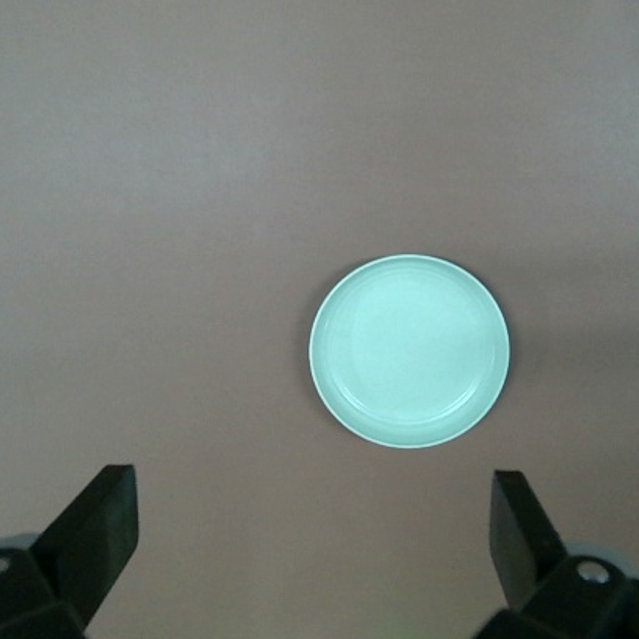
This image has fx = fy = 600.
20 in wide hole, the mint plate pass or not yes
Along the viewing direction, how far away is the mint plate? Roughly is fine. It's 25 in away.
